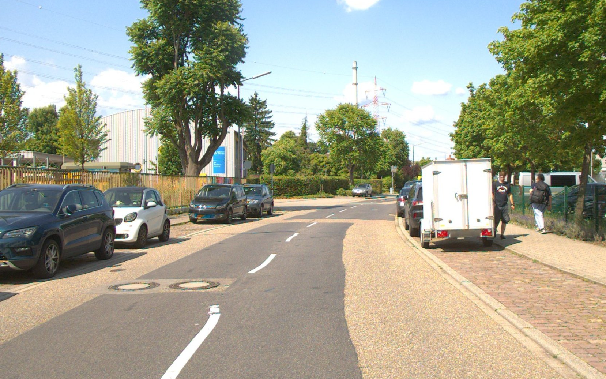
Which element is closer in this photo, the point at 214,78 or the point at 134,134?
the point at 214,78

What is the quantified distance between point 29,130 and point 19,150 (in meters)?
0.81

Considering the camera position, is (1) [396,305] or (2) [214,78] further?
(2) [214,78]

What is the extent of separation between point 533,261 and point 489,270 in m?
1.48

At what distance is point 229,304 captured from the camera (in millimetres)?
7666

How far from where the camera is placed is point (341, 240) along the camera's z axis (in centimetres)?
1678

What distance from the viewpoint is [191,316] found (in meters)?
6.95

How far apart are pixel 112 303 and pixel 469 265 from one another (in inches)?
270

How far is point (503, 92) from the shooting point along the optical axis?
2328 cm

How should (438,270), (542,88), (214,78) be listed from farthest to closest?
(214,78) > (542,88) > (438,270)

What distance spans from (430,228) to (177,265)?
6.38 metres

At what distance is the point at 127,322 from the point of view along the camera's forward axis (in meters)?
6.70

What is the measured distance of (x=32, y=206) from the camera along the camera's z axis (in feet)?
40.4

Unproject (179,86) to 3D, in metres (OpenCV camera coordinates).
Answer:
(-7.11, -5.62, 33.93)

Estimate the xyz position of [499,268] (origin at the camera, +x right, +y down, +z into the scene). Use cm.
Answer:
(377, 144, 1129)

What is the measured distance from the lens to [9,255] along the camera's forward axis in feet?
32.2

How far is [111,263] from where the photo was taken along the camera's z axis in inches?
497

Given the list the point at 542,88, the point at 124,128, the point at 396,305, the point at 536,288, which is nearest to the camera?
the point at 396,305

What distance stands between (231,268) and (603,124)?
11146 mm

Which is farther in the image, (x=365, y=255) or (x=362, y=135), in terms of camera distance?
(x=362, y=135)

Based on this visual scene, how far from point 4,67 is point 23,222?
32.8ft

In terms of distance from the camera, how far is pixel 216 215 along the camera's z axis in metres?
24.9

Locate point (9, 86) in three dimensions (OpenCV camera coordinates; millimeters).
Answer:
(-8908, -2985, 18083)
